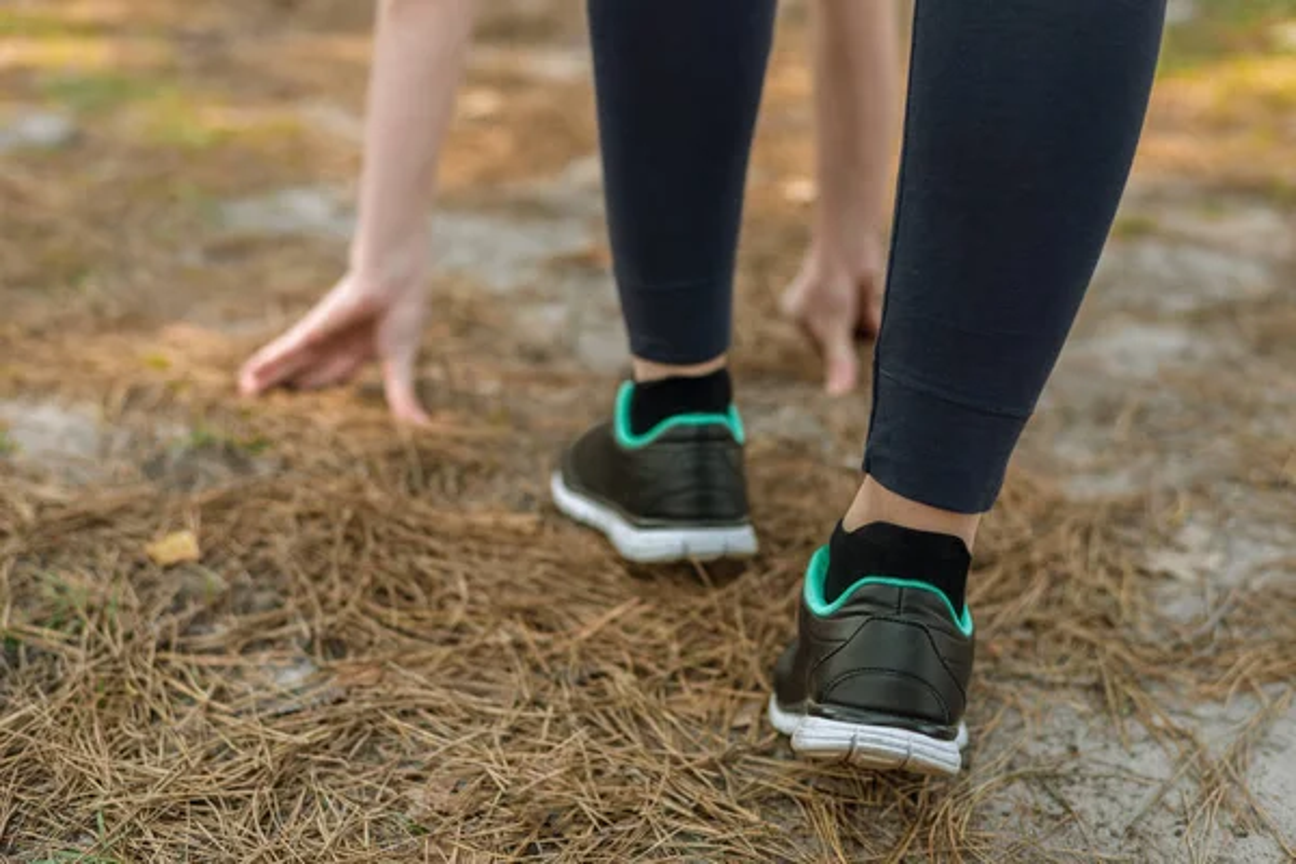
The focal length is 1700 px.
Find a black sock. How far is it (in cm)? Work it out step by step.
Position in the image: (897, 560)
Edge pixels: (828, 554), (970, 564)
Apparent span = sqrt((970 - 828)**2 + (564 - 554)**2) = 142 px
Physical span ~ 6.9 cm
Distance = focal length * physical span / apparent span = 1700 * 6.9 / 142 = 82.6 cm
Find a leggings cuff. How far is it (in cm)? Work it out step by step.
Position in the image: (938, 448)
Edge pixels: (873, 422), (1003, 471)
Apparent span = sqrt((1003 - 873)**2 + (471 - 422)**2) = 139 px
Physical span ~ 6.4 cm
Distance = focal length * physical span / apparent span = 1700 * 6.4 / 139 = 78.3 cm
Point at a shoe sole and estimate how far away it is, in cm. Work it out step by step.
Position in the image: (653, 536)
Edge pixels: (554, 502), (754, 554)
Apparent span = sqrt((754 - 554)**2 + (554 - 502)**2) = 207 px
Physical span ~ 11.9 cm
Distance = focal length * physical span / apparent span = 1700 * 11.9 / 207 = 97.7 cm
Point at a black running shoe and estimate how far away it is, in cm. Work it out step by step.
Position in the image: (875, 675)
Edge pixels: (802, 601), (960, 759)
Apparent span = sqrt((960 - 802)**2 + (759 - 601)**2) = 223 px
Physical span ~ 10.6 cm
Distance = focal length * physical span / apparent span = 1700 * 10.6 / 223 = 80.8 cm
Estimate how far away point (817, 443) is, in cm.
118.5
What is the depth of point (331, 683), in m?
0.898
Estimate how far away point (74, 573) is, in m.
0.962
